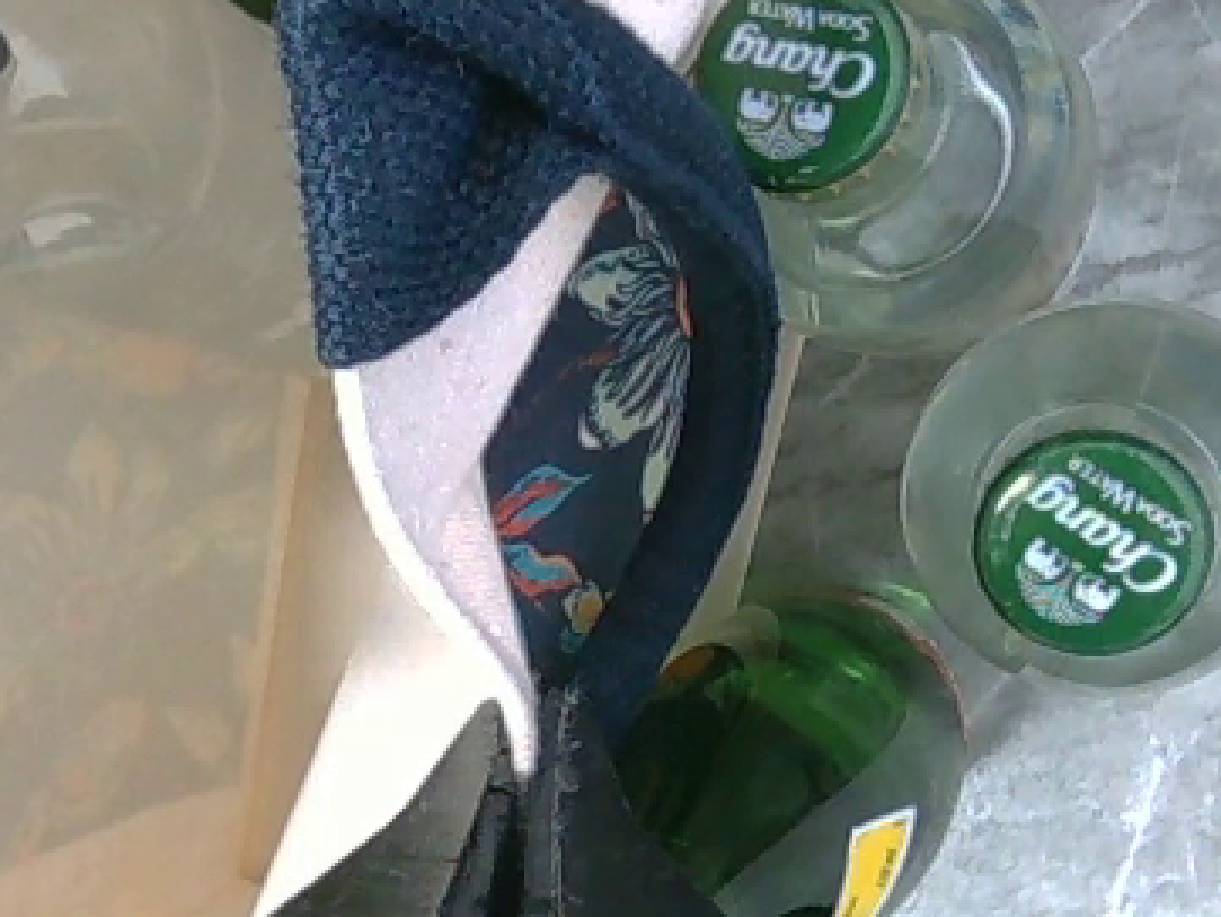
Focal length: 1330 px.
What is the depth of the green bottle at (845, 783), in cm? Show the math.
Real size ≈ 6.2 cm
Opposite edges: (714, 638), (925, 872)
Apparent size = sqrt((925 - 714)^2 + (872 - 638)^2) = 315 px
Distance = focal length * real size / apparent size = 1330 * 6.2 / 315 = 26.2 cm
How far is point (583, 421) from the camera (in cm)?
15.1
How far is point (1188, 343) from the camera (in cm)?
19.2
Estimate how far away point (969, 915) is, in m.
0.339
